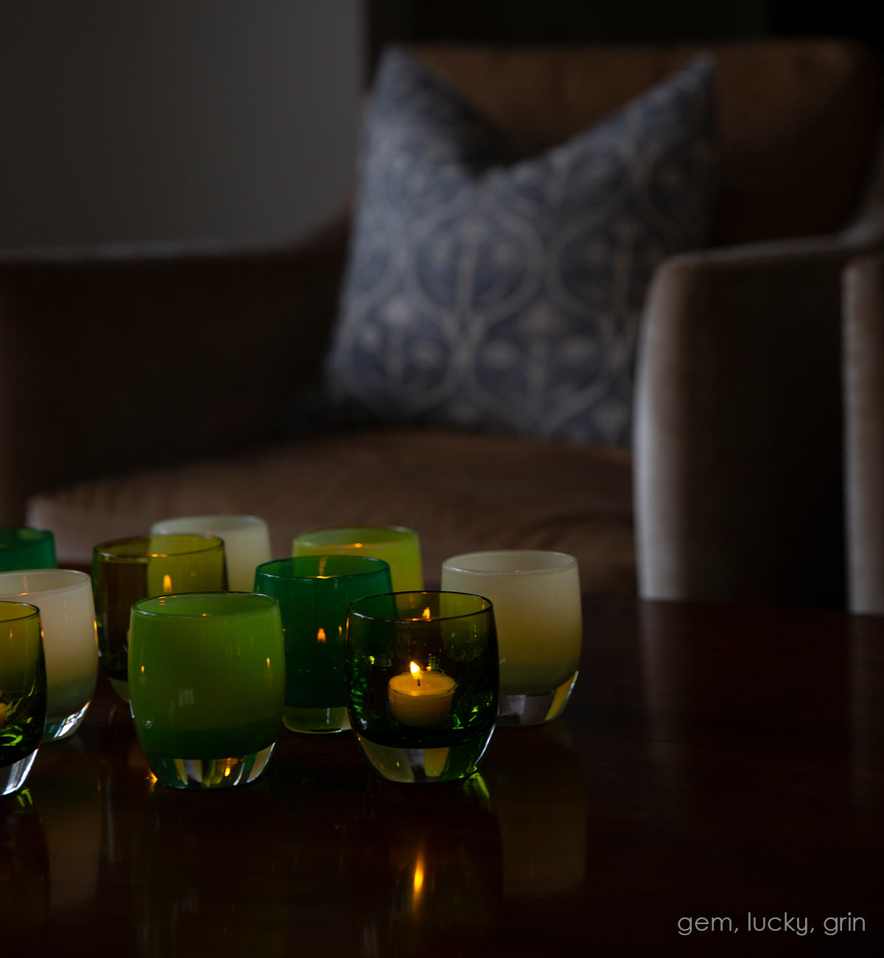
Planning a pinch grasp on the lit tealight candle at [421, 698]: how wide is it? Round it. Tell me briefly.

The lit tealight candle at [421, 698]: about 3 cm.

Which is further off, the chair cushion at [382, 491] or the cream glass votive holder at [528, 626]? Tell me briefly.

The chair cushion is the more distant one.

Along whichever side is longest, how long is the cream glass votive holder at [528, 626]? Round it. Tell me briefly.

9 cm.

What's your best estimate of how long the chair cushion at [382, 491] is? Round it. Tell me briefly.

It's about 57 cm long.

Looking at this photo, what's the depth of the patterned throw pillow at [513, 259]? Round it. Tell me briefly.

The camera is 198 cm from the patterned throw pillow at [513, 259].

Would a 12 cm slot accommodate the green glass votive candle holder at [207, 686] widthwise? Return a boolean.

True

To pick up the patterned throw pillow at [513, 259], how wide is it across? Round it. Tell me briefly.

roughly 46 cm

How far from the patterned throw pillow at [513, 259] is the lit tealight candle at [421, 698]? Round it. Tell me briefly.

Best guess: 113 cm.

